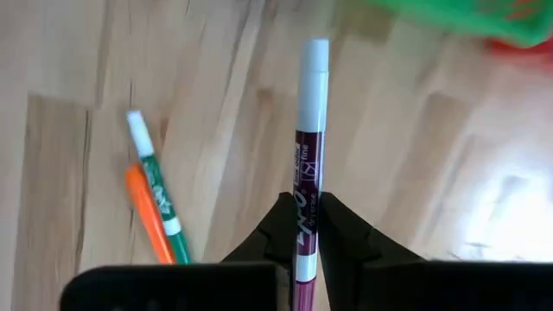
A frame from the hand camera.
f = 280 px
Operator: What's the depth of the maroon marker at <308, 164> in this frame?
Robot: 9.1 centimetres
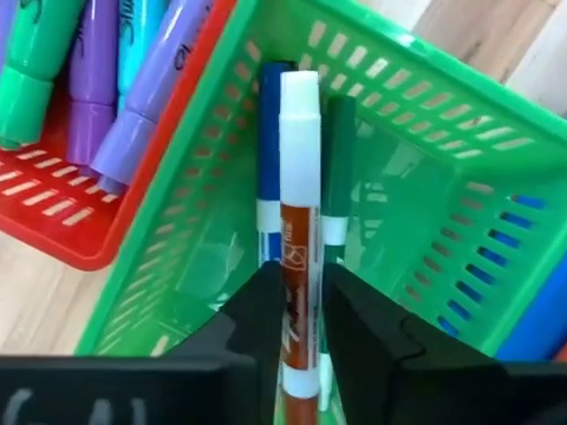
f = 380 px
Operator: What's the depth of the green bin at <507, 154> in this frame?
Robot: 12.6 centimetres
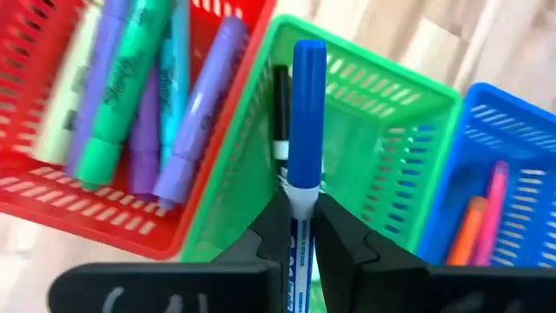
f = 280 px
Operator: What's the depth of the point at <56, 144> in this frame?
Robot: 15.4 centimetres
